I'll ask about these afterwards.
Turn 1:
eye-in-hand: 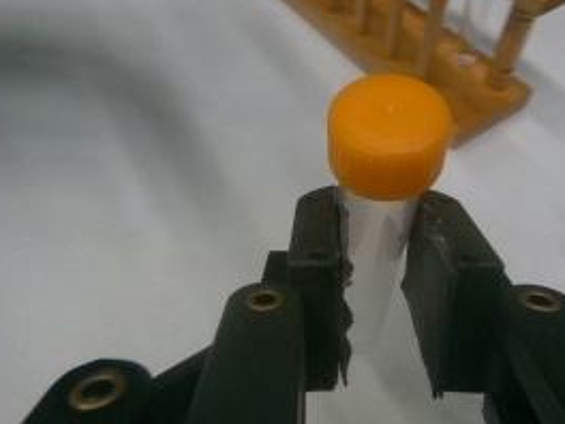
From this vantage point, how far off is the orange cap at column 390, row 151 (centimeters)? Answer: 5.9 cm
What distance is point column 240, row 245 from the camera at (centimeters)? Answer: 23.5 cm
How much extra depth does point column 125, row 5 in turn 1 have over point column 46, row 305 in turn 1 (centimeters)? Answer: 13.3 cm
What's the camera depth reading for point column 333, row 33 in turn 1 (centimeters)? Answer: 31.5 cm
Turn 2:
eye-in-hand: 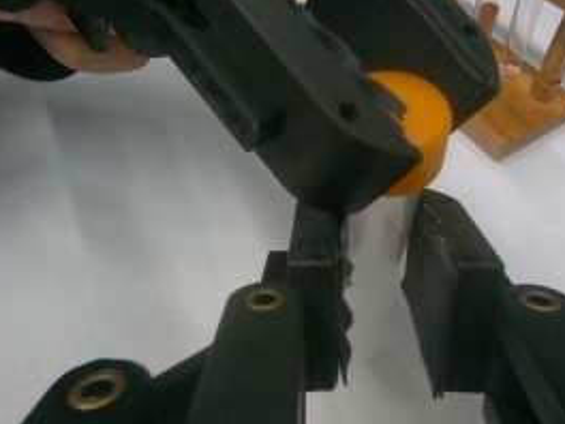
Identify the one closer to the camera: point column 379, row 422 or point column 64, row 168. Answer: Point column 379, row 422
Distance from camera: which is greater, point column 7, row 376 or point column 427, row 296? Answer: Point column 7, row 376
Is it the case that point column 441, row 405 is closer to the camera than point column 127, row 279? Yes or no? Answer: Yes
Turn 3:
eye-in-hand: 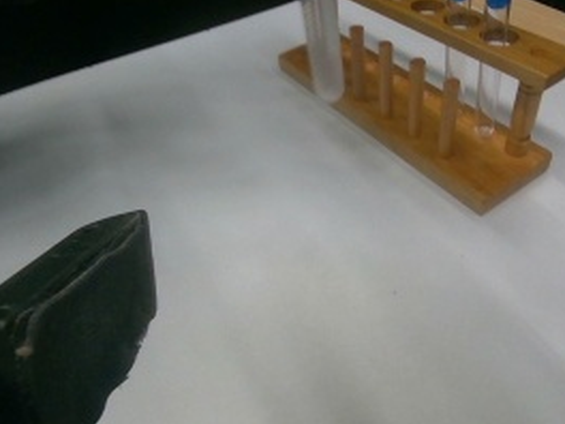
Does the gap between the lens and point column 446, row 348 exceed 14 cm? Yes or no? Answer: Yes
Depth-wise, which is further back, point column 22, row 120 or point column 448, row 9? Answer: Point column 22, row 120
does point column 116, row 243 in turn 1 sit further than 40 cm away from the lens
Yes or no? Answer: No
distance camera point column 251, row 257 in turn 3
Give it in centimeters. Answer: 28.6 cm
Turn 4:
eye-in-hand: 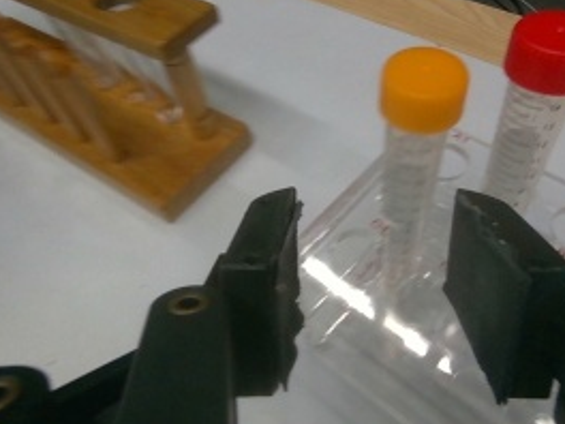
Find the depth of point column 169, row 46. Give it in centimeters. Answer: 19.5 cm
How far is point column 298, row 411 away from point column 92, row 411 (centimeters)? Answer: 12.5 cm
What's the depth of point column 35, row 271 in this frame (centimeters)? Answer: 23.8 cm
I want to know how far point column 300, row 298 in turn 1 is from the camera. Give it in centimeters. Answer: 7.2 cm
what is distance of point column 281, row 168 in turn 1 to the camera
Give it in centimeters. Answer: 26.3 cm
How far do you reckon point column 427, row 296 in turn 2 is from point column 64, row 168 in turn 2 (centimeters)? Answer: 24.3 cm
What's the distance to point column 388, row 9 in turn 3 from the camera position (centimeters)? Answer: 31.1 cm
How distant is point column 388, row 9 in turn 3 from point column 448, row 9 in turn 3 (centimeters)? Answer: 4.2 cm
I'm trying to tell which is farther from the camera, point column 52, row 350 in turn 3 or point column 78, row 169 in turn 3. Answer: Point column 78, row 169 in turn 3
